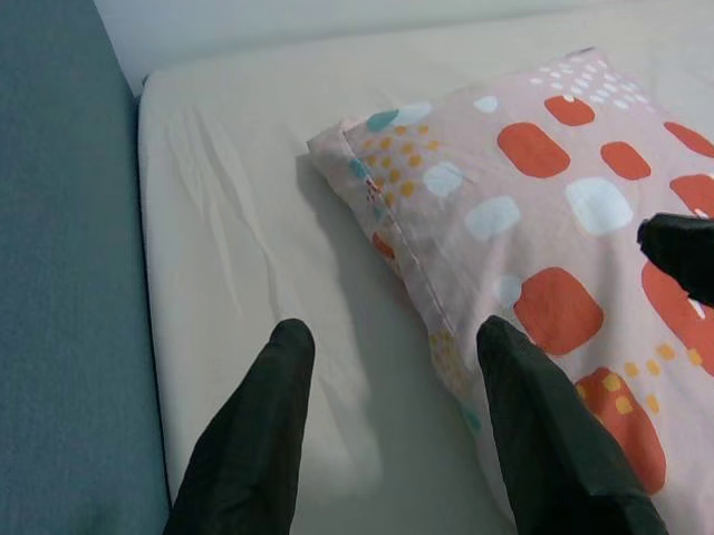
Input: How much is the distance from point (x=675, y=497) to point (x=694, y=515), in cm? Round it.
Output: 1 centimetre
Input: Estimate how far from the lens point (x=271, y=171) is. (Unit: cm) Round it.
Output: 55 centimetres
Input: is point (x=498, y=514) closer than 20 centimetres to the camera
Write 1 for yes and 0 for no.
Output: 0
